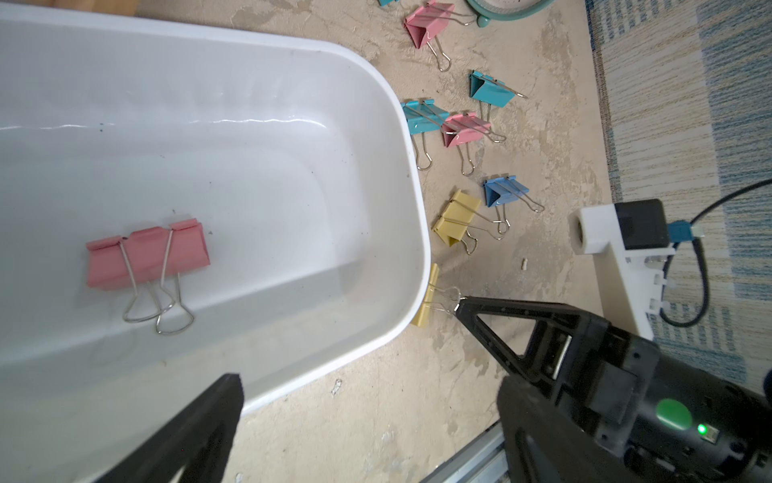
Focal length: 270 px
What is the forward (approach-axis) distance from the jaw tips to the box at pixel (411,184)?
Answer: Approx. 109 mm.
Lateral shift needed to align the end effector with the box at pixel (411,184)?
Answer: It comes to 25 mm right.
